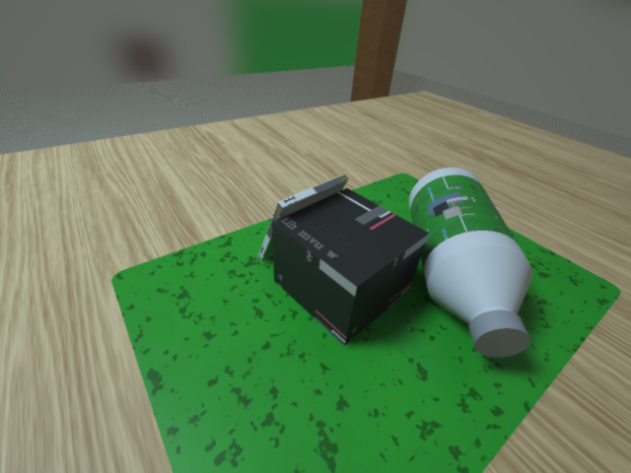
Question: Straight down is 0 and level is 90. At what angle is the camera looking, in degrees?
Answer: 51°.

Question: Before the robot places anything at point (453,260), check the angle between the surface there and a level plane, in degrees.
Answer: 58°.

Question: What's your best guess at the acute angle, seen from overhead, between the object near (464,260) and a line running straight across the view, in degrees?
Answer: 84°.

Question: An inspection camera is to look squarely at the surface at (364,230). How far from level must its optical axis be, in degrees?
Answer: 90°.

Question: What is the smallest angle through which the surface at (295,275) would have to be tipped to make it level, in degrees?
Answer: 90°.

